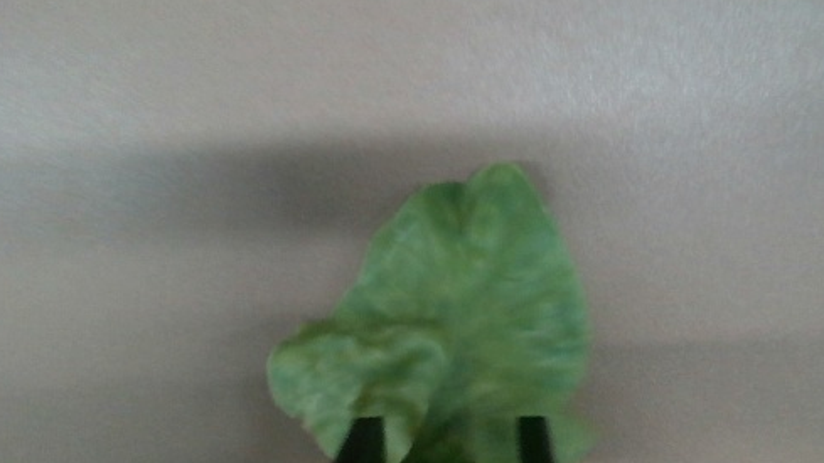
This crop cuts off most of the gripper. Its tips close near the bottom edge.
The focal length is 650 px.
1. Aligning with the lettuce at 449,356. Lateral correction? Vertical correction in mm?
Needs 0mm left and 22mm up to point at the lettuce at 449,356.
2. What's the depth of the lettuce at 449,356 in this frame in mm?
Depth: 168mm.
